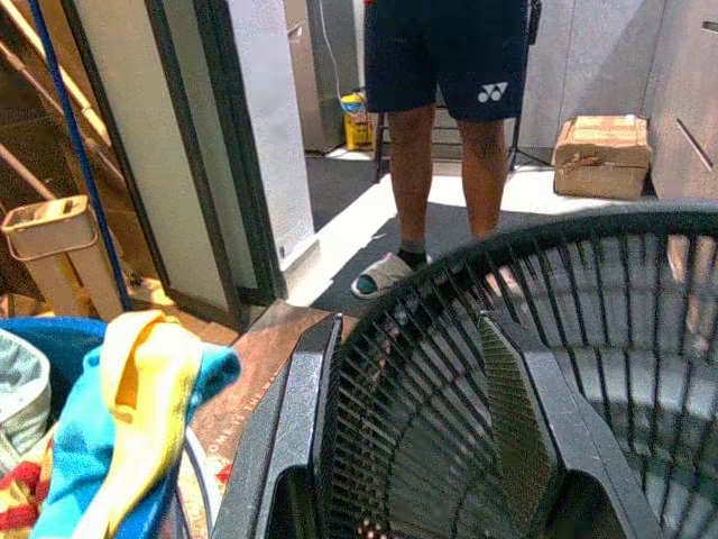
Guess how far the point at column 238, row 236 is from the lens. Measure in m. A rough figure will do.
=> The depth is 1.21 metres.
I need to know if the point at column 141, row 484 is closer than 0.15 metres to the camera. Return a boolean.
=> False
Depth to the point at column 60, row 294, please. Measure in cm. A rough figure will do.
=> 129 centimetres, roughly.
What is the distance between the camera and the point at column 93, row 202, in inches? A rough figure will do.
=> The point at column 93, row 202 sits about 50 inches away.
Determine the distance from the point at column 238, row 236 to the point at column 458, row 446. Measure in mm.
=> 1046 millimetres
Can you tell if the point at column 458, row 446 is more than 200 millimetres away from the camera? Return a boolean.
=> True
